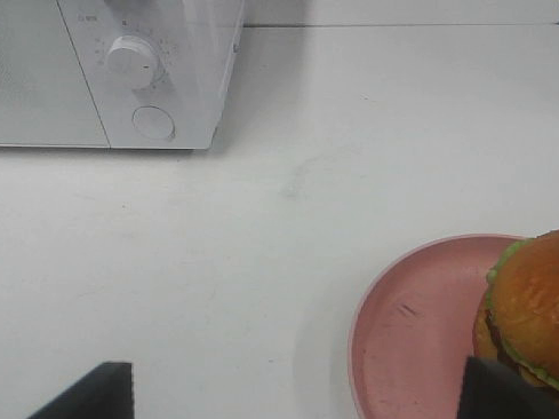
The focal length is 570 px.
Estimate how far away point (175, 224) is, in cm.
48.5
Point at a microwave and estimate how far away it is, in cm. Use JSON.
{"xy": [30, 73], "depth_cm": 47.1}
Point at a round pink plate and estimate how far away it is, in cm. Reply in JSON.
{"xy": [414, 321], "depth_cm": 41.5}
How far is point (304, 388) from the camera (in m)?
0.385
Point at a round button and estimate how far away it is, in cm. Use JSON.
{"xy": [154, 125], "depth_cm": 50.1}
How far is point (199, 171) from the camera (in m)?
0.527
